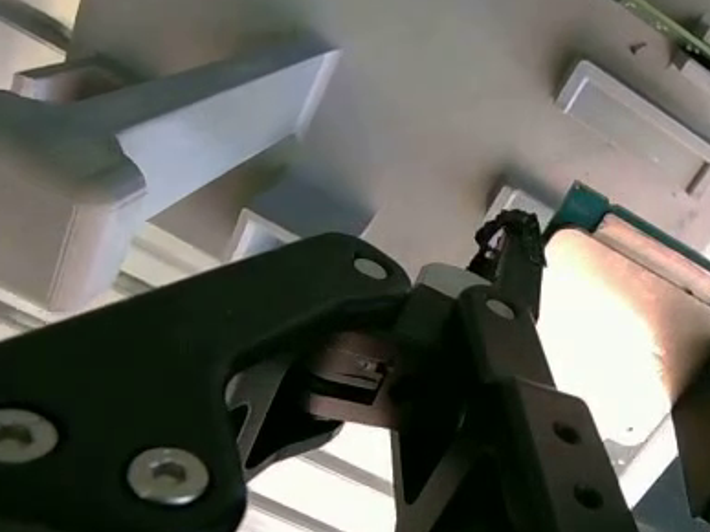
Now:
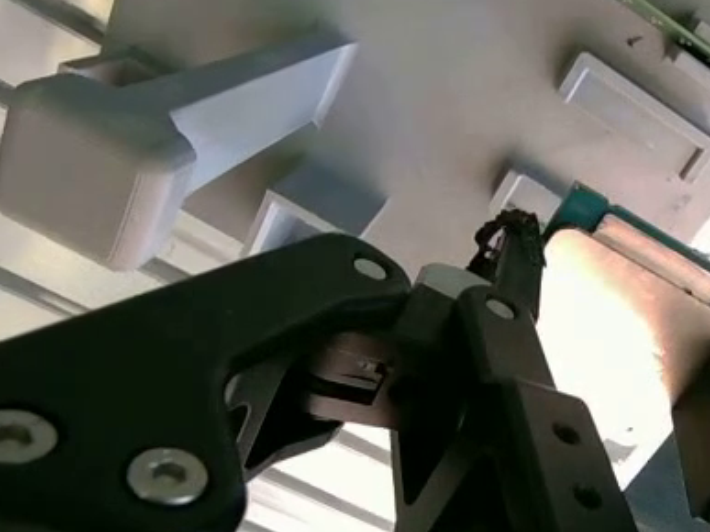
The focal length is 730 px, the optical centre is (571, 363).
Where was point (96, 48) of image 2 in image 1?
[61, 55]
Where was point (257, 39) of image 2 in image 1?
[234, 45]
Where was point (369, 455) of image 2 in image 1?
[358, 481]
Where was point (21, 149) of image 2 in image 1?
out of view
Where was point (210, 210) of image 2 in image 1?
[184, 225]
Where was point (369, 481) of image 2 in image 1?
[359, 507]
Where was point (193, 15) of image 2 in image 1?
[165, 20]
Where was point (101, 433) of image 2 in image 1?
on the gripper
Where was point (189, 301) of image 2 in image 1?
on the gripper
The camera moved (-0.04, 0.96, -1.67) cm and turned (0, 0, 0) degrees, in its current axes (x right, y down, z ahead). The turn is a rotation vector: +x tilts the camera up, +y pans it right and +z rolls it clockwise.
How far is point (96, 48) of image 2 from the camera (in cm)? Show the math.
Match in image 1: (61, 55)
Lens distortion: too large to triangulate
Depth ~ 26.1 cm
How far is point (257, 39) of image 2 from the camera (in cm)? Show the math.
Match in image 1: (234, 45)
Lens distortion: small
Without the rotation = (234, 45) rotated by (0, 0, 0) degrees = (234, 45)
Parallax in x = 234 - 257 = -23 px
Pixels from centre = 234 - 571 = -337 px
Depth = (focal length * move right - pixels from centre * move ahead) / parallax = (730 * (-0.04) - (-337) * (-1.67)) / (-23) = (-29.2 - 562.79) / (-23) = -591.99 / (-23) = 25.7 cm
